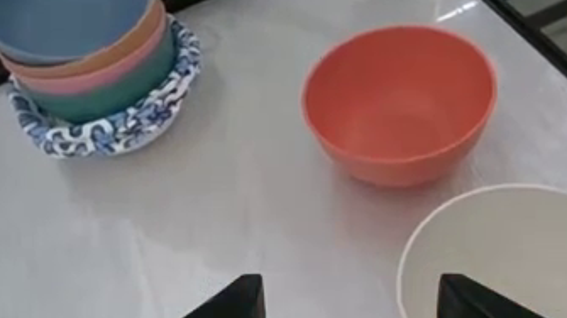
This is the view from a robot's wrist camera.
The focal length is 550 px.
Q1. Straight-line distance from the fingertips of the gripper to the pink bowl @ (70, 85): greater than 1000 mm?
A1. No.

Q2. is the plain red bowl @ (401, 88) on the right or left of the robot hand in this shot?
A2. right

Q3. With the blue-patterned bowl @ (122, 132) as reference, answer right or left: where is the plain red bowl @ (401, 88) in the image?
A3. right

